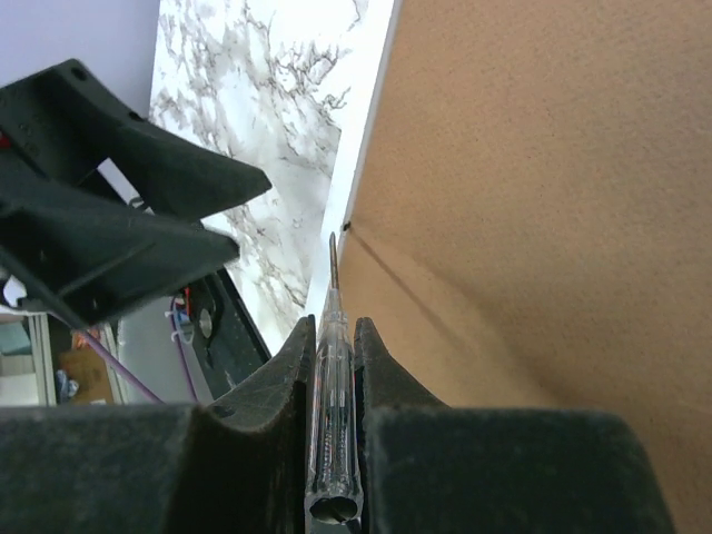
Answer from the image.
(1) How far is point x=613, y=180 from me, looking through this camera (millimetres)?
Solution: I'd say 127 millimetres.
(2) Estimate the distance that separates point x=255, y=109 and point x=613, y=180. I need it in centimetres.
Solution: Close to 28.8 centimetres.
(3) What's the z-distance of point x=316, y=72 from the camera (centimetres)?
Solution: Depth: 27.5 centimetres.
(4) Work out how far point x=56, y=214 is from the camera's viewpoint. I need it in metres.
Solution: Around 0.174 metres.
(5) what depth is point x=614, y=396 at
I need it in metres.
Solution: Looks like 0.131 metres.
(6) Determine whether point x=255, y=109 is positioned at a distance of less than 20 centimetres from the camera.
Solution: nope
